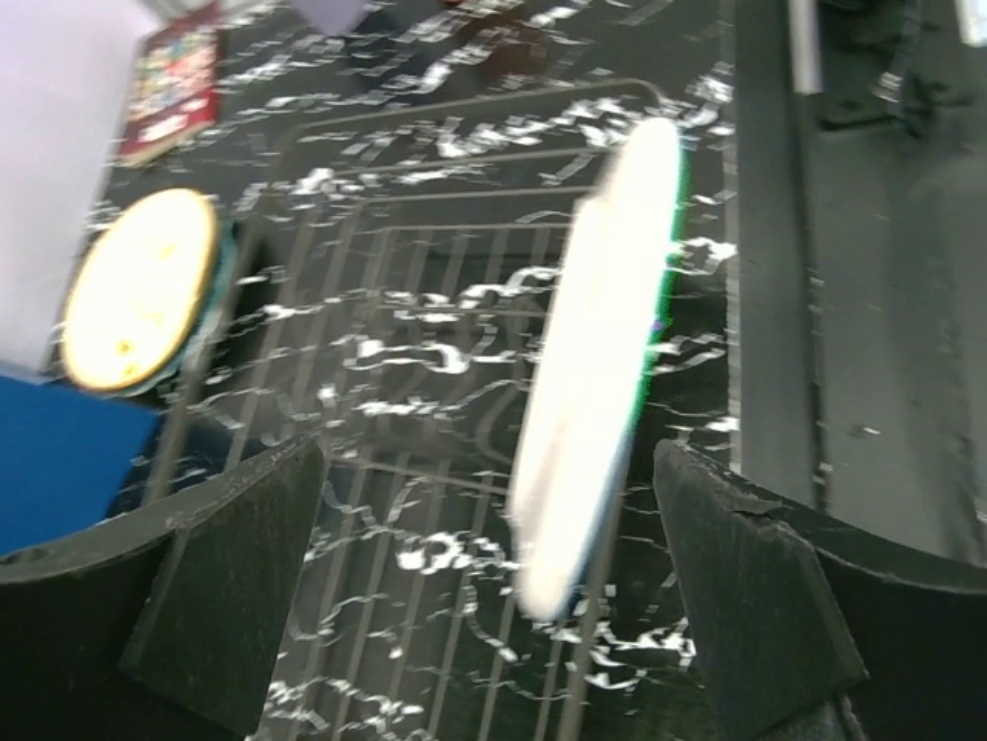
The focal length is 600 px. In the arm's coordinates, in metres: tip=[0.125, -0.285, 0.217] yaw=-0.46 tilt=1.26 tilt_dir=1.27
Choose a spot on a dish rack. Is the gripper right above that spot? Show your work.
Dish rack: at (403, 238)
Going straight down, the gripper lands at: (658, 535)
Gap right in the picture ≈ -0.177 m
Gap up in the picture ≈ 0.229 m
Picture right, in the arm's axes = (cos(yaw), sin(yaw)) = (cos(-0.46), sin(-0.46)) = (0.896, -0.444)
Picture up, in the arm's axes = (-sin(yaw), cos(yaw)) = (0.444, 0.896)
Move = gap right × picture right + gap up × picture up = -0.177 × (0.896, -0.444) + 0.229 × (0.444, 0.896) = (-0.057, 0.284) m
Goal = tip + move = (0.125, -0.285) + (-0.057, 0.284) = (0.068, -0.001) m
Distance to move = √((-0.057)² + 0.284²) = 0.290 m
Lined up (within 0.02 m)? 0.290 ≥ 0.02, so no
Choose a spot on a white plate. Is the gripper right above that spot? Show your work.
White plate: at (642, 216)
Going straight down, the gripper lands at: (658, 535)
Gap right in the picture ≈ 0.034 m, ignoring height (the point only appears left of the landing spot because of the viewpoint)
Gap up in the picture ≈ 0.086 m
Picture right, in the arm's axes = (cos(yaw), sin(yaw)) = (cos(-0.46), sin(-0.46)) = (0.896, -0.444)
Picture up, in the arm's axes = (-sin(yaw), cos(yaw)) = (0.444, 0.896)
Move = gap right × picture right + gap up × picture up = 0.034 × (0.896, -0.444) + 0.086 × (0.444, 0.896) = (0.069, 0.062) m
Goal = tip + move = (0.125, -0.285) + (0.069, 0.062) = (0.194, -0.223) m
Distance to move = √(0.069² + 0.062²) = 0.093 m
Lined up (within 0.02 m)? 0.093 ≥ 0.02, so no
